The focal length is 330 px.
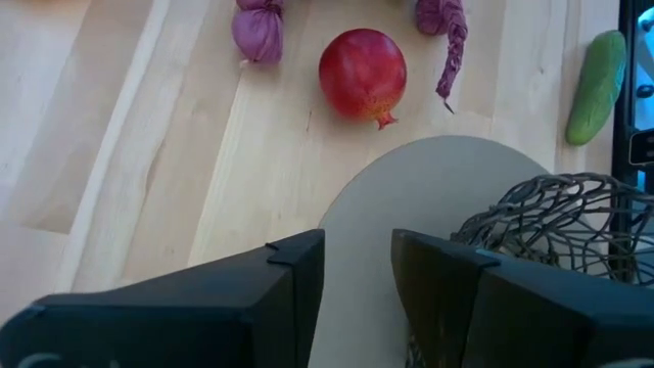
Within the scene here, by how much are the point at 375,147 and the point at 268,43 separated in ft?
0.47

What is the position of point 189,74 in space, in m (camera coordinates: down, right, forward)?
(-0.106, -0.131, 0.307)

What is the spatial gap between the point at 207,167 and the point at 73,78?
0.444 feet

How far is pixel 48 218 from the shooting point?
0.26 metres

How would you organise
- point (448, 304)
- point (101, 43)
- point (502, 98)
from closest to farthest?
1. point (448, 304)
2. point (101, 43)
3. point (502, 98)

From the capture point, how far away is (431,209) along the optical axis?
13.72 inches

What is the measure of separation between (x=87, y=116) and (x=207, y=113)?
0.323 feet

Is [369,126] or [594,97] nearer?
[369,126]

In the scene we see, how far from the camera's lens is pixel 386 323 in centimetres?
31.9

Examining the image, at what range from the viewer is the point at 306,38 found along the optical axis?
34.2 cm

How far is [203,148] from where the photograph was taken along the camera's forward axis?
11.85 inches

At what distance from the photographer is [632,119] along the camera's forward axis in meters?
0.44

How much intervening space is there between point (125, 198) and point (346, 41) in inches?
9.09

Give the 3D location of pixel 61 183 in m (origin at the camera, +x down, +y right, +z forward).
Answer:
(-0.003, -0.220, 0.268)

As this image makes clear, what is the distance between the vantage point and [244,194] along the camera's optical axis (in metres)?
0.30

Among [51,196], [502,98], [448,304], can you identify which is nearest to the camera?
[448,304]

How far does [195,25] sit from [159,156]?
133mm

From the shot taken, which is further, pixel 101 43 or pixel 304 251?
pixel 101 43

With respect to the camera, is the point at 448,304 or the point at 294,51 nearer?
the point at 448,304

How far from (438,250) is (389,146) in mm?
280

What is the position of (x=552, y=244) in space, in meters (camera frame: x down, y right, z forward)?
(0.063, 0.247, 0.363)

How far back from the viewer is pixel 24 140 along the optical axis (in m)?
0.27

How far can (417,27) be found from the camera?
1.240 feet
